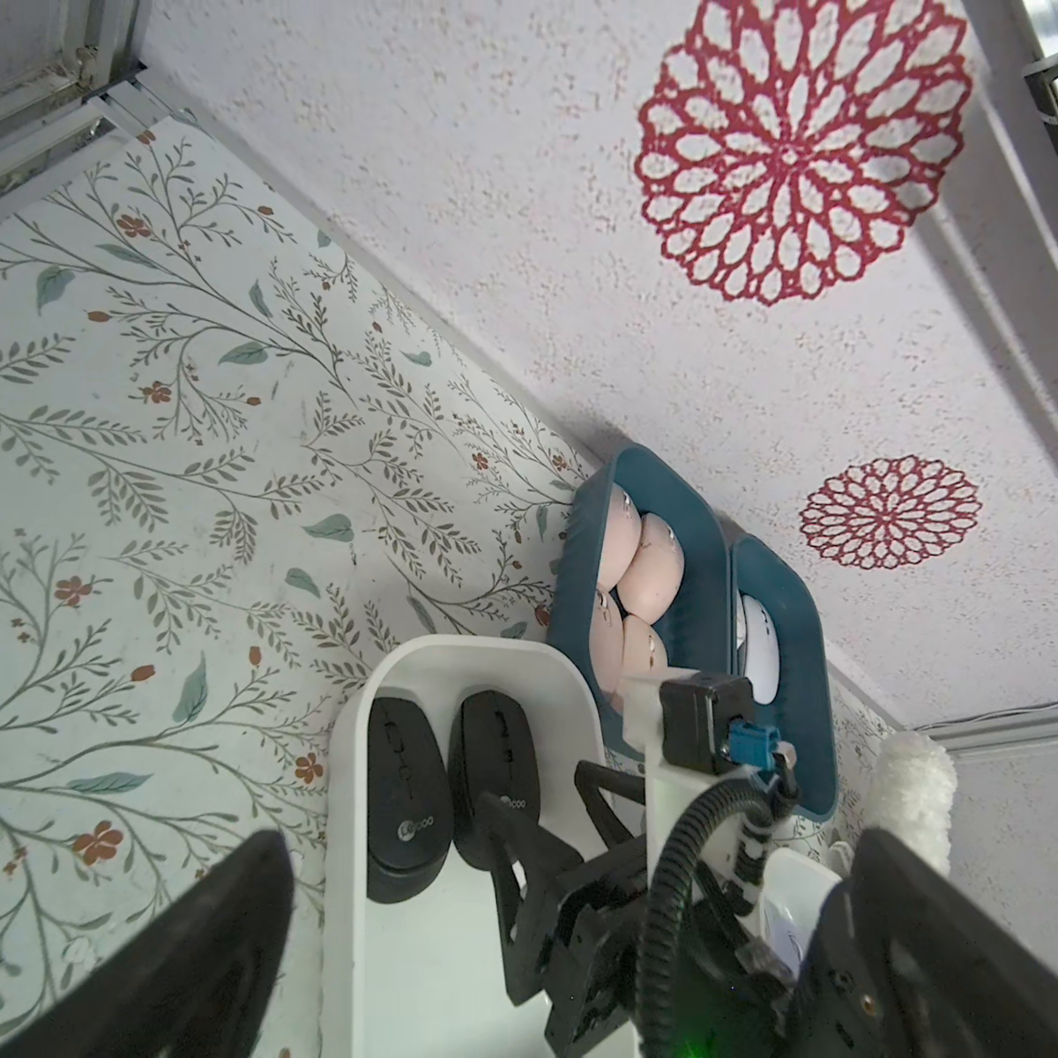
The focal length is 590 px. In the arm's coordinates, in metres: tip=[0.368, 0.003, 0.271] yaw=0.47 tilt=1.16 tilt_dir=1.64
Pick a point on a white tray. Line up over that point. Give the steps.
White tray: pixel (412, 967)
Going straight down, the gripper lands at: (188, 885)
Error right in the image ≈ 0.116 m
Error up in the image ≈ -0.034 m
Image right, in the arm's axes = (cos(yaw), sin(yaw)) = (cos(0.47), sin(0.47)) = (0.892, 0.453)
Image up, in the arm's axes = (-sin(yaw), cos(yaw)) = (-0.453, 0.892)
Move = error right × image right + error up × image up = 0.116 × (0.892, 0.453) + (-0.034) × (-0.453, 0.892) = (0.119, 0.022) m
Target = tip + move = (0.368, 0.003) + (0.119, 0.022) = (0.487, 0.025) m
Length of the move = √(0.119² + 0.022²) = 0.121 m
Lined up before moving (within 0.02 m)? 0.121 ≥ 0.02, so no
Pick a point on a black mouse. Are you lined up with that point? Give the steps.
Black mouse: pixel (406, 765)
Going straight down, the gripper lands at: (188, 885)
Error right in the image ≈ 0.083 m
Error up in the image ≈ 0.054 m
Image right, in the arm's axes = (cos(yaw), sin(yaw)) = (cos(0.47), sin(0.47)) = (0.892, 0.453)
Image up, in the arm's axes = (-sin(yaw), cos(yaw)) = (-0.453, 0.892)
Move = error right × image right + error up × image up = 0.083 × (0.892, 0.453) + 0.054 × (-0.453, 0.892) = (0.050, 0.086) m
Target = tip + move = (0.368, 0.003) + (0.050, 0.086) = (0.418, 0.089) m
Length of the move = √(0.050² + 0.086²) = 0.099 m
Lined up (within 0.02 m)? 0.099 ≥ 0.02, so no
